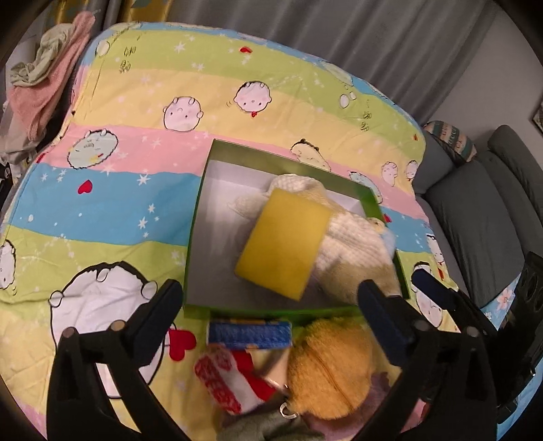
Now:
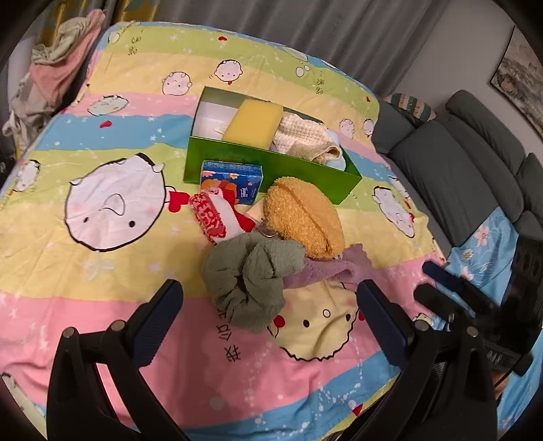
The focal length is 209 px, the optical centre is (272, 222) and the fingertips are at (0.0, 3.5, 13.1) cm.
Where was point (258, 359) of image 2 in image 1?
out of view
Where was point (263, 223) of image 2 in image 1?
[285, 394]
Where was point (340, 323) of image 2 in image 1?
out of view
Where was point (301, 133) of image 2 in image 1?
[351, 243]
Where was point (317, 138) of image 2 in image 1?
[371, 254]
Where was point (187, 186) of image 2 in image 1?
[190, 322]
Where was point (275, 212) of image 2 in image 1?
[301, 394]
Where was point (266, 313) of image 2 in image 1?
out of view
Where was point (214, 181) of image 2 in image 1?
[226, 350]
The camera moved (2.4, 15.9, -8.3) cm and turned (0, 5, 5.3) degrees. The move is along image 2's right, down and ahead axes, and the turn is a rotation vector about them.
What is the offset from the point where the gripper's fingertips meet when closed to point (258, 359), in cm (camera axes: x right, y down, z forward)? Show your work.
Match in image 1: out of view, so can't triangulate
Estimated depth ≈ 15.7 cm
Right of the camera ≈ -1.2 cm
Down from the camera ≈ 12.2 cm
Offset = (right, down, depth) - fingertips = (-1.2, 12.2, 15.7) - (0.0, 3.5, 13.1) = (-1.2, 8.7, 2.6) cm
Between the fingers? no
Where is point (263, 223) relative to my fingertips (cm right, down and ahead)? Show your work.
Match in image 1: (285, 394)
Lens distortion: too large to triangulate
Estimated depth ≈ 21.5 cm
Right of the camera = (x - centre x) × depth / focal length = (263 - 272) × 21.5 / 209 = -0.9 cm
Down from the camera = (y - centre y) × depth / focal length = (223 - 222) × 21.5 / 209 = 0.1 cm
Offset = (right, down, depth) - fingertips = (-0.9, 0.1, 21.5) - (0.0, 3.5, 13.1) = (-0.9, -3.4, 8.4) cm
Between the fingers? no
